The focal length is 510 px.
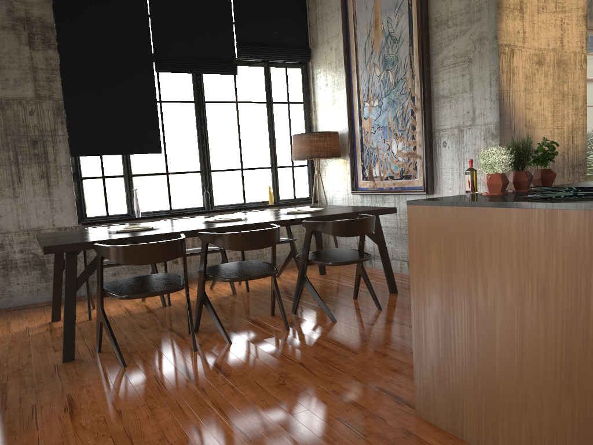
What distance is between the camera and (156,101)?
7.33 m

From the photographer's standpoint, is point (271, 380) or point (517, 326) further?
point (271, 380)

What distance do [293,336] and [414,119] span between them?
131 inches

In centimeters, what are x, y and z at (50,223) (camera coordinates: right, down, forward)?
(-325, -20, 678)

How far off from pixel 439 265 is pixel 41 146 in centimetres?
583

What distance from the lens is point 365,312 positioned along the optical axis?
5271 millimetres

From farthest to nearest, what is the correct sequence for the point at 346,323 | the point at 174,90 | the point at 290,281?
the point at 174,90 > the point at 290,281 > the point at 346,323

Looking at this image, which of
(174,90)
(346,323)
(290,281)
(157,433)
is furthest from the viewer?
(174,90)

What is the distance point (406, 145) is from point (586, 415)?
493cm

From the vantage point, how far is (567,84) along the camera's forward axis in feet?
19.3

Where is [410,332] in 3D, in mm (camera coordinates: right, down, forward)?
(1003, 826, 4524)

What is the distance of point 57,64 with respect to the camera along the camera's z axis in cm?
668

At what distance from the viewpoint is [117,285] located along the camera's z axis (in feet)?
14.7

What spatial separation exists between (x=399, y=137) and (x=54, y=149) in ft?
14.9

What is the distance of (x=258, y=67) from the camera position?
8124 mm

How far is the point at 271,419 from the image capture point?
3083mm

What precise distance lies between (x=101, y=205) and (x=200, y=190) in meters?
1.44

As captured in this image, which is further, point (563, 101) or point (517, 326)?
point (563, 101)

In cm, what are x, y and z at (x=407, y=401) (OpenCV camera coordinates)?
(69, 101, 320)

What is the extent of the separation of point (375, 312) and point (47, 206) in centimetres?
450

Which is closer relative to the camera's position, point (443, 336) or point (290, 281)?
point (443, 336)

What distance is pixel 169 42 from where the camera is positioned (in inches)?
290

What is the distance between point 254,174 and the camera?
823cm
